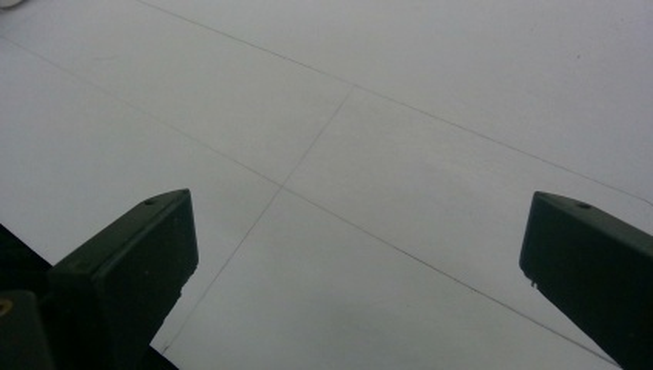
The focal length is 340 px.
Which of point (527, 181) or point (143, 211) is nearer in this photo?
point (143, 211)

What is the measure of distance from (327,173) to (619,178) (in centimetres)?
17.3

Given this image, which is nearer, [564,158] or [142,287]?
[142,287]

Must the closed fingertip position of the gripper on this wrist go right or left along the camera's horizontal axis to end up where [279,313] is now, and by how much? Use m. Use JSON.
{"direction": "left", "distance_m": 0.033}

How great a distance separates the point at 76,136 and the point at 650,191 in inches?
14.64

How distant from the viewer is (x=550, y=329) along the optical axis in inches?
6.41

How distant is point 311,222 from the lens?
0.198 metres

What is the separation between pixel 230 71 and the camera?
259 millimetres

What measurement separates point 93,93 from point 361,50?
0.692 ft

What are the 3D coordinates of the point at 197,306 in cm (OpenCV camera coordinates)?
(-6.9, 6.6, 18.1)

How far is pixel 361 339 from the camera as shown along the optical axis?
6.60 inches

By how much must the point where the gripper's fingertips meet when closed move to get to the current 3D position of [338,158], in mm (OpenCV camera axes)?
(-1, -24, 104)

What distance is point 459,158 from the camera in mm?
210

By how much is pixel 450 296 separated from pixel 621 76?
201mm

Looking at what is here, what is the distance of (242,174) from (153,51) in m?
0.149

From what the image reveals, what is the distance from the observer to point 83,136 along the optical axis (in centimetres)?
24.0

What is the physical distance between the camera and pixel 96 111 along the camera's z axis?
250 mm

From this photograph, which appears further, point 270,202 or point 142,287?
point 270,202

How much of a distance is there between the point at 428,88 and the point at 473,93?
3.1 centimetres

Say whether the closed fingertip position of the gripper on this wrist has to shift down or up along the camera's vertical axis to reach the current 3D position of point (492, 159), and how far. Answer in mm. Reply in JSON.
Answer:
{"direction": "up", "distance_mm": 22}

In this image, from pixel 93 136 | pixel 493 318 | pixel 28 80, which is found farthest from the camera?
pixel 28 80

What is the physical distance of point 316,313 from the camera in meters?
0.175

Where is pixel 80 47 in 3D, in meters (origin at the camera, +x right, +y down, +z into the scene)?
(-0.210, -0.118, 0.284)

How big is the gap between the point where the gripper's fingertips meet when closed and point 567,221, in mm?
59

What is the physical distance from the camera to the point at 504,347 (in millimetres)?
161

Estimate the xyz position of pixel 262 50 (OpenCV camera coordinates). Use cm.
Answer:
(-5.1, -10.7, 26.7)

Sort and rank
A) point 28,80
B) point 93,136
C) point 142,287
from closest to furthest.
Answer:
1. point 142,287
2. point 93,136
3. point 28,80
